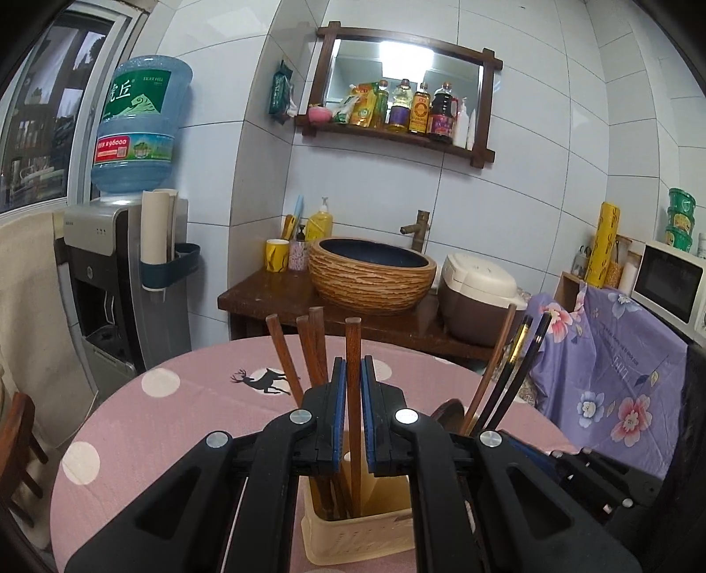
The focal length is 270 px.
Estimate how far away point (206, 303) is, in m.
0.757
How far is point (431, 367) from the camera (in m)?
0.522
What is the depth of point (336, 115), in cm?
80.3
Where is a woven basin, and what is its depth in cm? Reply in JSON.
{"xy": [373, 276], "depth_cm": 63.9}
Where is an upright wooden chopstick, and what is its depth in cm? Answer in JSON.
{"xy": [353, 340], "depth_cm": 12.1}
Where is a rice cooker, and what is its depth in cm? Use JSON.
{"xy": [479, 282], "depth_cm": 57.1}
